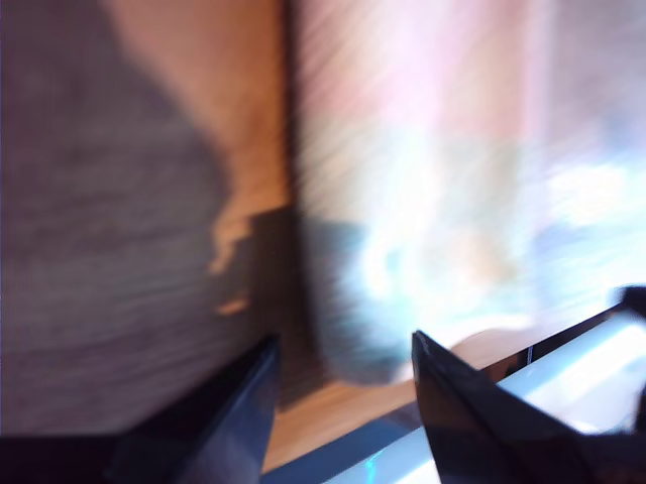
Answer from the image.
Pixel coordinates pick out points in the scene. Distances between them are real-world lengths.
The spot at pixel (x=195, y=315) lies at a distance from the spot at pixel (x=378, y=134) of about 8 cm.
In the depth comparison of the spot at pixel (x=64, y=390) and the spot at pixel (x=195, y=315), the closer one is the spot at pixel (x=64, y=390).
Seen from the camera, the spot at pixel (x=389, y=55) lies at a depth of 15 cm.
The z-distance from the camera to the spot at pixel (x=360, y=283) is 15 cm.
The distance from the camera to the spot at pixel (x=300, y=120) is 14 cm.
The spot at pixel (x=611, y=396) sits 36 cm from the camera.
